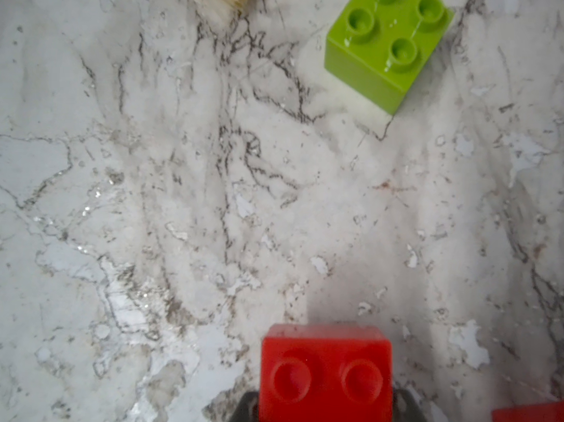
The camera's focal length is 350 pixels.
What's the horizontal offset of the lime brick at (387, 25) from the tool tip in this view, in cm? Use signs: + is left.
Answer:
-2.2
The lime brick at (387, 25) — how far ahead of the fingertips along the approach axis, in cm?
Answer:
6.7
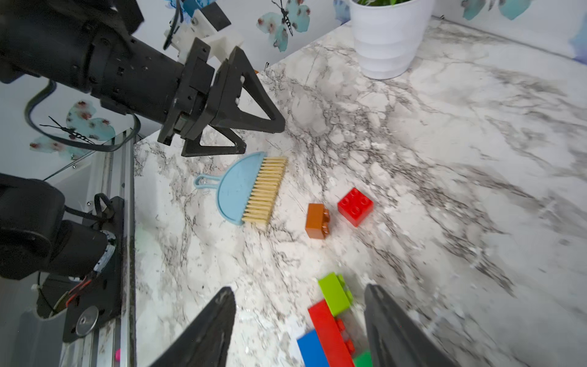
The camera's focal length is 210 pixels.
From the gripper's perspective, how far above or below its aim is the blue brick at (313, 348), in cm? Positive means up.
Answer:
-11.4
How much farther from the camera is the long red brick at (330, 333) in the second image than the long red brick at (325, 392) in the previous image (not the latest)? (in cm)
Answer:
9.8
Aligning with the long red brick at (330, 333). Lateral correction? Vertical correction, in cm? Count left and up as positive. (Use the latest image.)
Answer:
[-3.0, -10.6]
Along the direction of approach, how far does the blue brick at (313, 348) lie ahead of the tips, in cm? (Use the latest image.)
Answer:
3.8
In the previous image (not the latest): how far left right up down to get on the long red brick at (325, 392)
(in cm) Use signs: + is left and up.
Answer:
[-0.2, 1.5]
